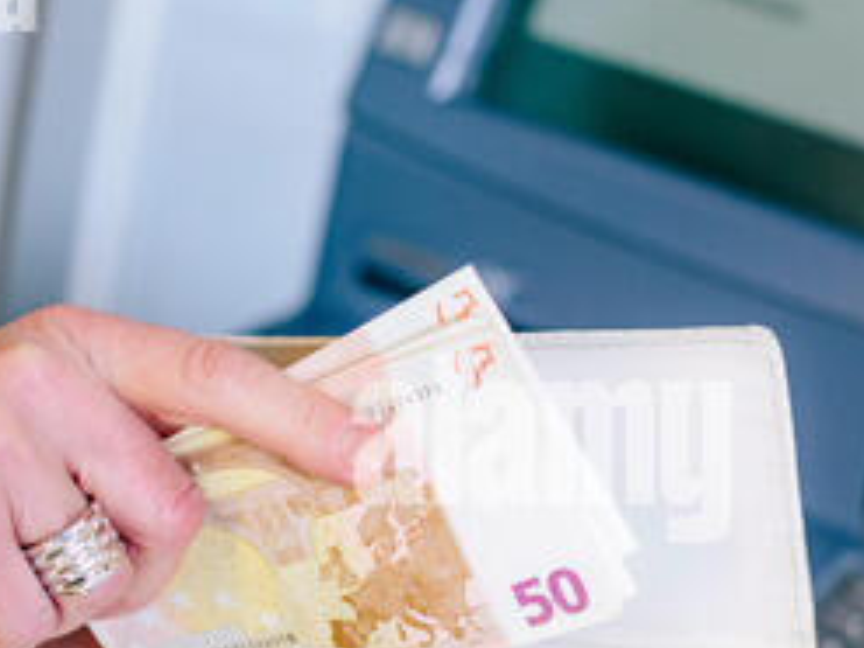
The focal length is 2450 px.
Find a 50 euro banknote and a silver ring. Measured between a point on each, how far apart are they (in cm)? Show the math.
50 euro banknote: at (379, 537), depth ≈ 59.8 cm
Silver ring: at (78, 555), depth ≈ 58.0 cm
Offset in the image plane ≈ 7.0 cm
Depth offset = 59.8 − 58.0 = 1.8 cm
Total distance = √(offset in the image plane² + depth offset²) = √(7.0² + 1.8²) = 7.2 cm
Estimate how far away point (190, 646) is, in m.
0.62
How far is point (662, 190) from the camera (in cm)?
85.4
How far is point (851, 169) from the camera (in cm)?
85.1
